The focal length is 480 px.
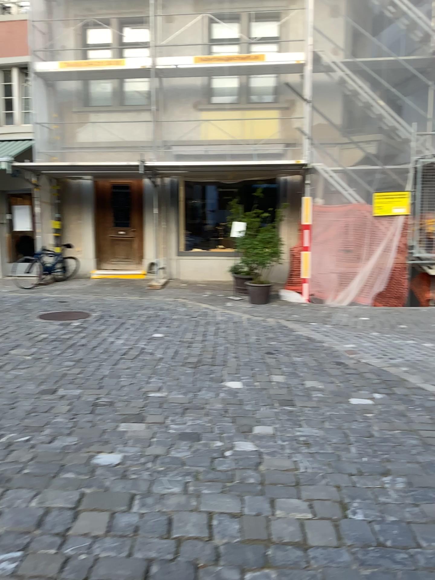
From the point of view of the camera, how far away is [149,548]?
6.31 ft

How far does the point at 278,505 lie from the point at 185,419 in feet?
3.81

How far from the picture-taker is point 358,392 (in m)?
3.94

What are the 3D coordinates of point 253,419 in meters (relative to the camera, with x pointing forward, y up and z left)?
(3.32, -0.94, -0.26)

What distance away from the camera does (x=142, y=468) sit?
2559 mm

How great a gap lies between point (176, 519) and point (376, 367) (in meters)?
3.15

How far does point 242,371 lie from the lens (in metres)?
4.48

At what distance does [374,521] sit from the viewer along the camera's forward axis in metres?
2.15

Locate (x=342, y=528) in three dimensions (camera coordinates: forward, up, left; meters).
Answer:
(2.10, -1.07, -0.55)

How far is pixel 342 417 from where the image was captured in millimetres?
3371

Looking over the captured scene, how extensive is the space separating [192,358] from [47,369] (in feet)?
4.56

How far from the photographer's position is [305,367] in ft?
15.4

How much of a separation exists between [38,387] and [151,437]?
1366 millimetres

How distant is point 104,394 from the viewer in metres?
3.72

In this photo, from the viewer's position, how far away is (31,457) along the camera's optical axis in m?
2.68

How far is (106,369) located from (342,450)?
7.66 ft

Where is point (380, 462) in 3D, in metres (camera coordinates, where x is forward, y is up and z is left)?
(2.69, -1.00, -0.92)

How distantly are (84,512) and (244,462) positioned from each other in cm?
91
